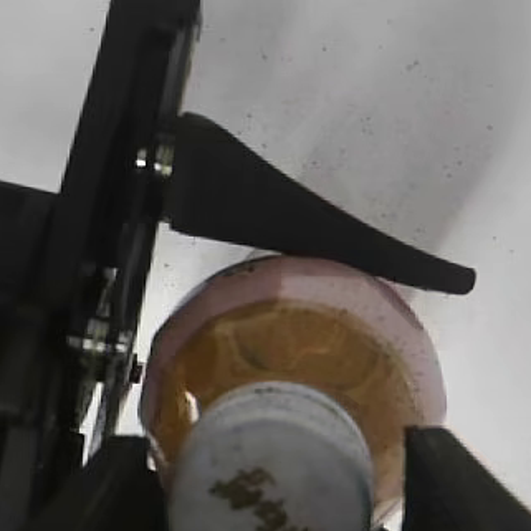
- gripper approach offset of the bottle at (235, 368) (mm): 24
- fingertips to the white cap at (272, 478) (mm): 18
